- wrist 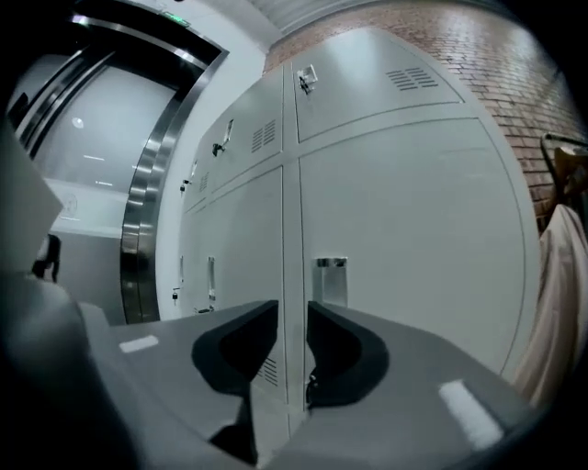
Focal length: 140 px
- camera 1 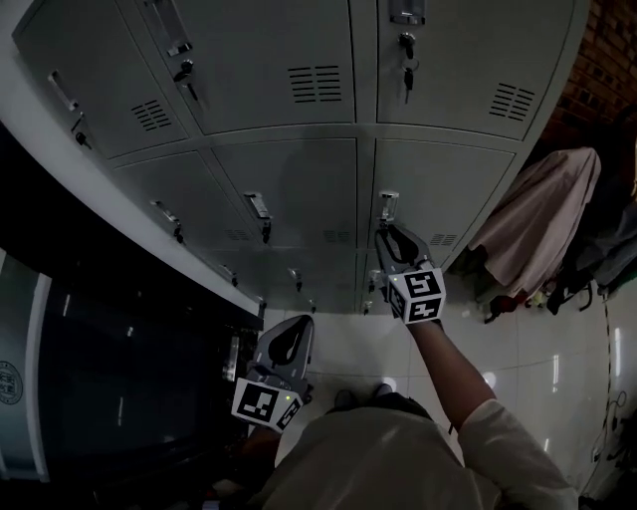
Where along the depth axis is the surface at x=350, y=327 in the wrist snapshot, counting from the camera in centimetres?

5.7 cm

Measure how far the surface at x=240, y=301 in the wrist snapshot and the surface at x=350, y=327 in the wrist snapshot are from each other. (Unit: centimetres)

26.1 cm

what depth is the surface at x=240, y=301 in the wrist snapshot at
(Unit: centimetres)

25.5 cm

